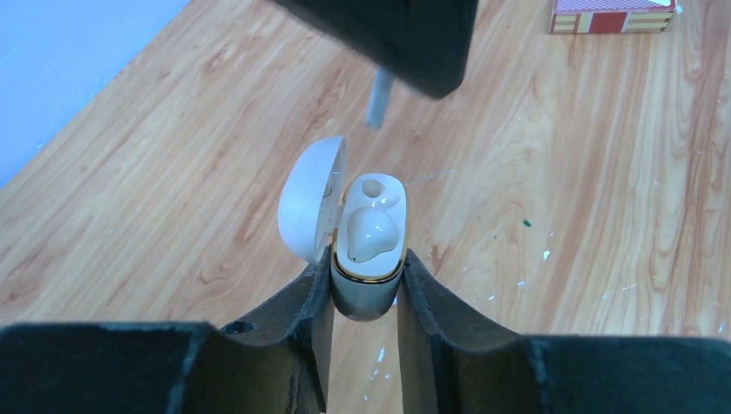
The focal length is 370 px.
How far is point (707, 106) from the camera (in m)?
0.271
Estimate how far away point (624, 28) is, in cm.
32.2
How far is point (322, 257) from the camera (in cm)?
12.6
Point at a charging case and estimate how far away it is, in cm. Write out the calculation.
Pixel: (364, 222)
Edges: (299, 158), (398, 281)
Size in the image = √((398 - 299)² + (281 - 158)²) = 158 px
Real size ≈ 4.8 cm
Depth = focal length · real size / size in the image = 370 · 4.8 / 158 = 11.2 cm
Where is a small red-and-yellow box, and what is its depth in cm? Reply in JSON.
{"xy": [579, 19], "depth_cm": 32.8}
